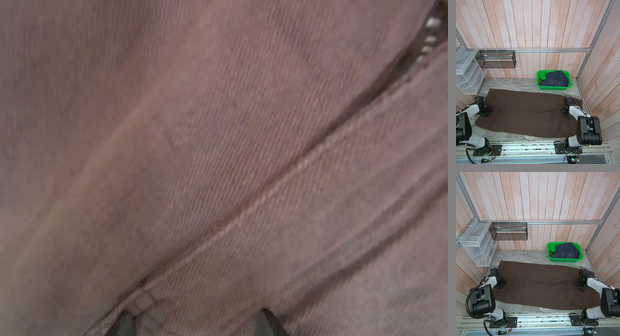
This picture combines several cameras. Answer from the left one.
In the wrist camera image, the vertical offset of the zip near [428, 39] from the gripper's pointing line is 9 cm up.
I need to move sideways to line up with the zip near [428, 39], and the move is 7 cm to the right.
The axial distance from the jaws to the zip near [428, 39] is 2 cm.
